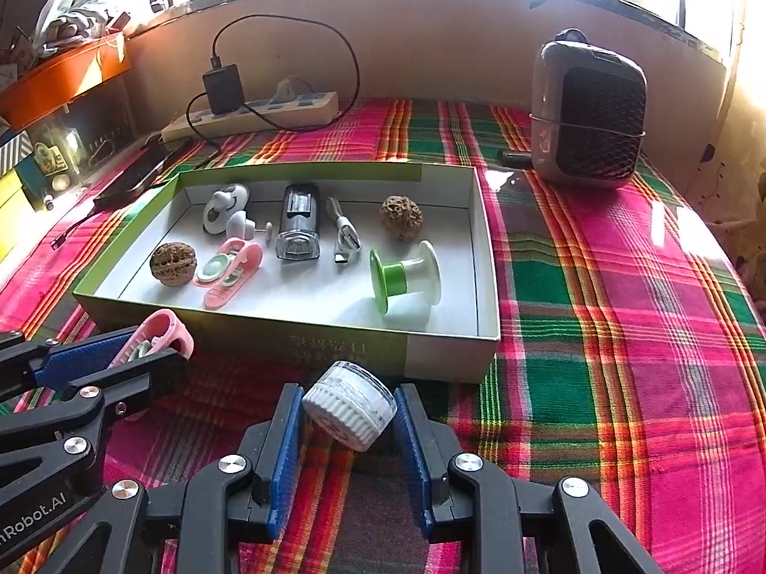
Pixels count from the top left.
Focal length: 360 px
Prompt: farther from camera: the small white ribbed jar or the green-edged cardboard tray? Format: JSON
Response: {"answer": "green-edged cardboard tray"}

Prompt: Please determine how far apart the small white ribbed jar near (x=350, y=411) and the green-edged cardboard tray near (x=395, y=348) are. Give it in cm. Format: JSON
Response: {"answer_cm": 5.0}

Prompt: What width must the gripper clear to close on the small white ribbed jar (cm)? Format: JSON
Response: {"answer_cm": 2.6}

